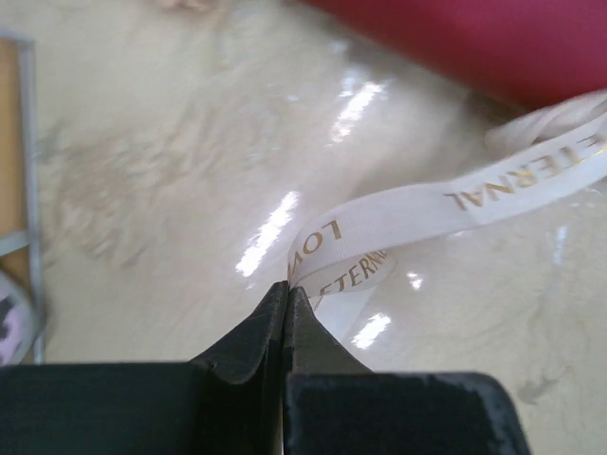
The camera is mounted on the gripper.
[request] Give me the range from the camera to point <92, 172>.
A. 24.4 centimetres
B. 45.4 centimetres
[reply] A
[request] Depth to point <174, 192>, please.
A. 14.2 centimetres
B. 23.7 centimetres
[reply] B
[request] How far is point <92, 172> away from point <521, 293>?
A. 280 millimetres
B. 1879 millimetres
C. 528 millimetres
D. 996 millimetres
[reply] A
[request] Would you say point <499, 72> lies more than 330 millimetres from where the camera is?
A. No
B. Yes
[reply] A
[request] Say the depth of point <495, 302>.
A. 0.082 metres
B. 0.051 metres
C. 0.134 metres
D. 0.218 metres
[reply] D
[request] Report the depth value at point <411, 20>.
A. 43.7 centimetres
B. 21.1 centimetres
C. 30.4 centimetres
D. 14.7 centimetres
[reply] D
